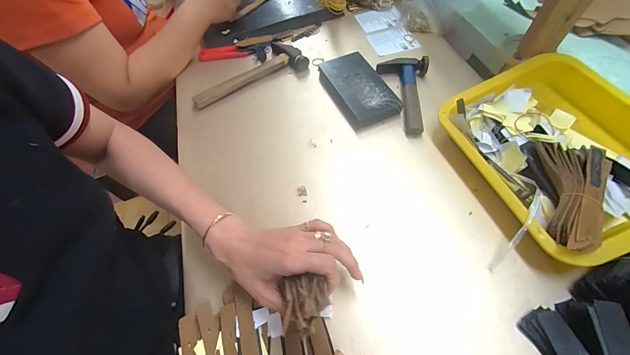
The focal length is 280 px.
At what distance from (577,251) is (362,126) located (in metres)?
0.292

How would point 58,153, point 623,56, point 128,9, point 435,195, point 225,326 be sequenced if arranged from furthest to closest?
point 128,9 → point 623,56 → point 435,195 → point 225,326 → point 58,153

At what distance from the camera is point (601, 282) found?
0.897 feet

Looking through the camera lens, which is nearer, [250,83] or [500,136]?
[500,136]

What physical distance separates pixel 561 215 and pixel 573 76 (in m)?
0.195

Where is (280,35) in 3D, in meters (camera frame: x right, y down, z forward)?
(-0.072, -0.294, 0.576)

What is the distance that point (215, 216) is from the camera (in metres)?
0.315

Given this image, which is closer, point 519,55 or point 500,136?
point 500,136

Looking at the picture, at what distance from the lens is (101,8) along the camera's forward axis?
0.471m

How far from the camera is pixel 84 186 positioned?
0.693 feet

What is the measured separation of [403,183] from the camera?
1.275ft

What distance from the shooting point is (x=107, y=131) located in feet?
1.066

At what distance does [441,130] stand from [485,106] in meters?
0.064

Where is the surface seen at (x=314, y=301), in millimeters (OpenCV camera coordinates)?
(0, 106, 239)

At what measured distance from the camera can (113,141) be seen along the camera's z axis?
323 millimetres

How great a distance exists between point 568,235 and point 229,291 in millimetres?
368

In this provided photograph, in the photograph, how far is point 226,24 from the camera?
571 millimetres

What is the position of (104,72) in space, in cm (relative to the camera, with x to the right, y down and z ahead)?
(-33.9, -16.9, 44.8)

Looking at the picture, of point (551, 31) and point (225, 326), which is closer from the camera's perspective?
point (225, 326)

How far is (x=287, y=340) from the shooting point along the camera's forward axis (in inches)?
11.62

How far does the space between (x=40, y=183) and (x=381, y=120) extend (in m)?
0.394

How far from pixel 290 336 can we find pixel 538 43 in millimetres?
516

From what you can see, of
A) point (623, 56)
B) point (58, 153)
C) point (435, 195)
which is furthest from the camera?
point (623, 56)
